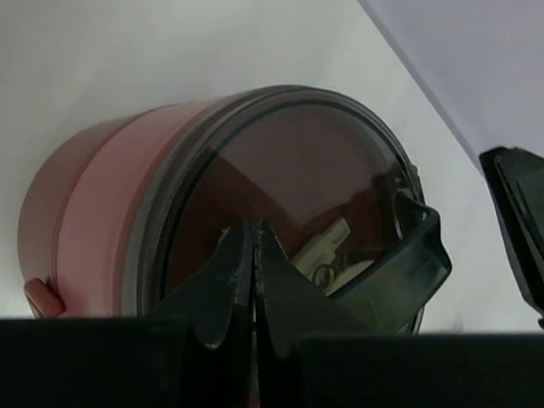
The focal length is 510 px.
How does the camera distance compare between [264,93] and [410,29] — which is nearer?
[264,93]

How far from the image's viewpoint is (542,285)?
23.6 centimetres

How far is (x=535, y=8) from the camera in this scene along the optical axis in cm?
41.0

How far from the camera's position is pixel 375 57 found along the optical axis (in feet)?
1.581

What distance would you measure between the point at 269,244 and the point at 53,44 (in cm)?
24.3

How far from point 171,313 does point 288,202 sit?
106 millimetres

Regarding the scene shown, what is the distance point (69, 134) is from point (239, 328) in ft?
0.862

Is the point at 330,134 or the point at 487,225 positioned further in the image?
the point at 487,225

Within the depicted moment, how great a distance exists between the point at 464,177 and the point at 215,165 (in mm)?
491

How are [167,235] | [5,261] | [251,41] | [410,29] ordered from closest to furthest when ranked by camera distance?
[167,235]
[5,261]
[251,41]
[410,29]

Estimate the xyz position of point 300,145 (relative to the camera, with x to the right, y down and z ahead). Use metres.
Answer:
(0.010, -0.022, 0.188)

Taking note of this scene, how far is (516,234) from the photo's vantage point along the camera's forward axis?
0.777 ft

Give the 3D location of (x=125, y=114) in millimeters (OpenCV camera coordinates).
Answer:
(-97, -59, 328)

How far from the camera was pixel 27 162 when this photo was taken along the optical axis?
290 mm

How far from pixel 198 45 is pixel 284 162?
0.691 feet

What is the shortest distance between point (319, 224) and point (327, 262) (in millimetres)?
15

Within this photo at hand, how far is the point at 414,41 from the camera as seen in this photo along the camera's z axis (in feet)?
1.655

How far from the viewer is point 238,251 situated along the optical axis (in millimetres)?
117

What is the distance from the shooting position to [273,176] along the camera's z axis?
0.592ft

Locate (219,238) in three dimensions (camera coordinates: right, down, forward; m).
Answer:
(-0.017, 0.011, 0.166)

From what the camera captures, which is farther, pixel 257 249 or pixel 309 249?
pixel 309 249

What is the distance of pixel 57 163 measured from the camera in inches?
11.38

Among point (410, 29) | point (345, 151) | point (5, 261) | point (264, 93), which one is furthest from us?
point (410, 29)
